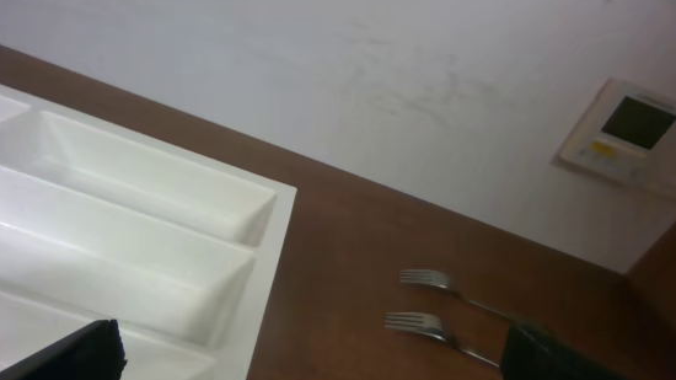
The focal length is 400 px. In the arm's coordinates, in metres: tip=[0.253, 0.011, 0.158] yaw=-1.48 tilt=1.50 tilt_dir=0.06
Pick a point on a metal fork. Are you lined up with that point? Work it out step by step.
Metal fork: at (419, 324)
Where the gripper would land if lowered vertically: below the image
Gap right in the image ~ 0.168 m
Gap up in the image ~ 0.206 m
Image right, in the arm's axes = (cos(yaw), sin(yaw)) = (cos(-1.48), sin(-1.48)) = (0.091, -0.996)
Image up, in the arm's axes = (-sin(yaw), cos(yaw)) = (0.996, 0.091)
Move = gap right * image right + gap up * image up = 0.168 * (0.091, -0.996) + 0.206 * (0.996, 0.091) = (0.220, -0.149) m
Target = tip + move = (0.253, 0.011) + (0.220, -0.149) = (0.473, -0.138) m
Length of the move = sqrt(0.220**2 + (-0.149)**2) = 0.266 m
Lined up (within 0.02 m)? 0.266 >= 0.02, so no
